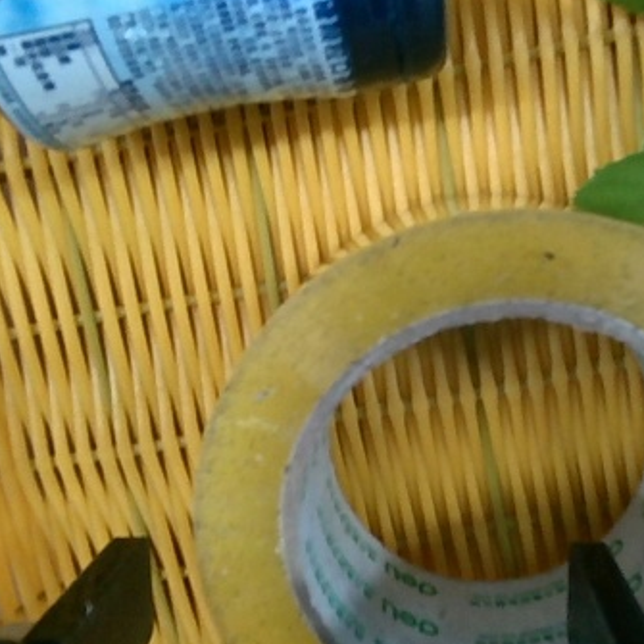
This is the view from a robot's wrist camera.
Tell me: right or left, which direction moves the gripper toward the yellow woven tray at <24, 318>?
Left.
Should the gripper move down or up in the image to line up with the yellow woven tray at <24, 318>?
Up.
